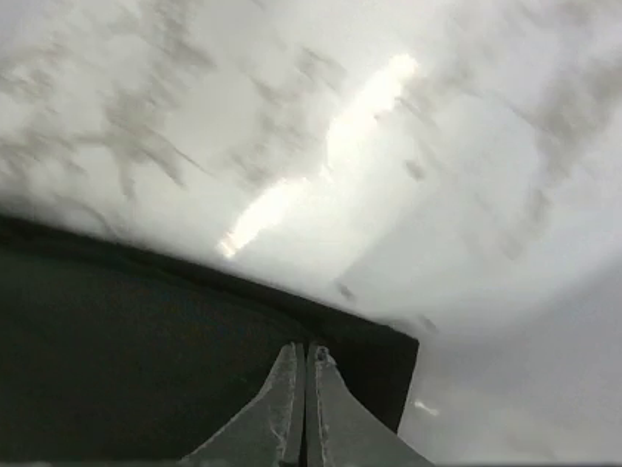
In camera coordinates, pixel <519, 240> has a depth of 137 mm.
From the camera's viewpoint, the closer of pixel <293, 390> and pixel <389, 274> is pixel <293, 390>.
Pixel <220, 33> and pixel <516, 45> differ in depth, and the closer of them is pixel <516, 45>.
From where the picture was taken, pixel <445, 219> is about 143 mm away.
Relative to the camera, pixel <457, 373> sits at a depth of 148 mm.
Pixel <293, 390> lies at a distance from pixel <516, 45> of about 90 mm.
